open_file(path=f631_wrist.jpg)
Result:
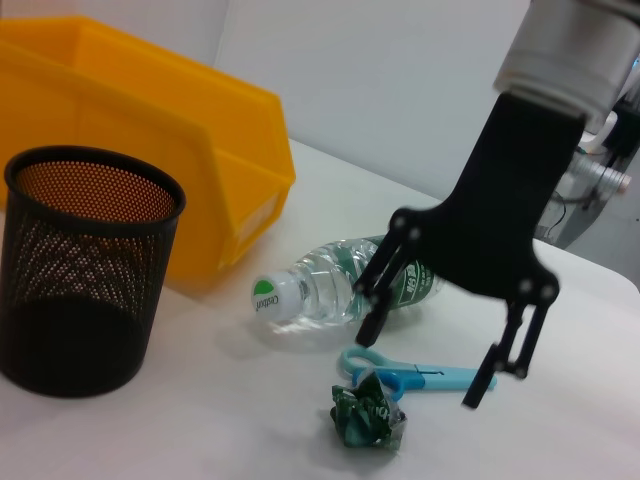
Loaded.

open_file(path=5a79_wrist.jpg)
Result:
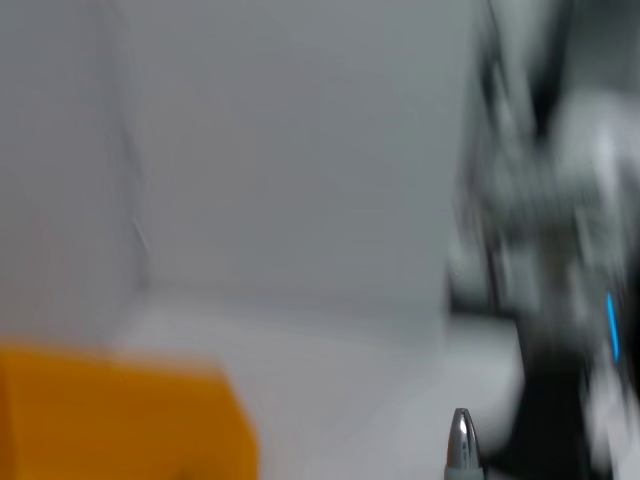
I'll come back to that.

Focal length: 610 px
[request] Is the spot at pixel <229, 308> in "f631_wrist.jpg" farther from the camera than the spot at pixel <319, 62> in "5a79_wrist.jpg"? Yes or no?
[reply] No.
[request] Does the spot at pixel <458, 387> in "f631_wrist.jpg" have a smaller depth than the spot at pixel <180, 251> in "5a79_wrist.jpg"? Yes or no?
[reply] Yes.
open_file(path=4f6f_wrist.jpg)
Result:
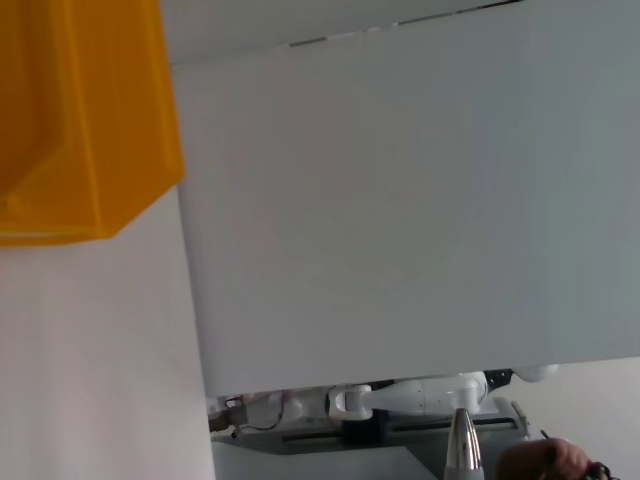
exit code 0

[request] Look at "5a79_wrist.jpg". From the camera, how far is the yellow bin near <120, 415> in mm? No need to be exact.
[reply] 497 mm.
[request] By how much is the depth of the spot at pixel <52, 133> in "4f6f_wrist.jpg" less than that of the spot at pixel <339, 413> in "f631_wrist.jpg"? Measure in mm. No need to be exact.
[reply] 57 mm.
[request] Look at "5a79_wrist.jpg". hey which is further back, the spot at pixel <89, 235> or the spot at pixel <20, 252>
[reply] The spot at pixel <89, 235>.
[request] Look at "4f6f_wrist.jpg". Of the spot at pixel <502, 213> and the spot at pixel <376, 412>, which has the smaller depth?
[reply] The spot at pixel <502, 213>.
